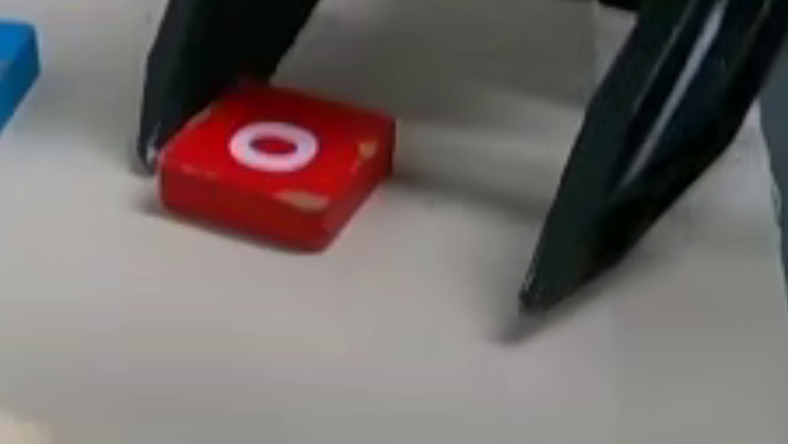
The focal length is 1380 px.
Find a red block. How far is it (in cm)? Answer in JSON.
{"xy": [274, 162], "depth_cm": 23.0}
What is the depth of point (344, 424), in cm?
19.5
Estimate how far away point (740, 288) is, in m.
0.223
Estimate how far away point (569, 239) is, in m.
0.207
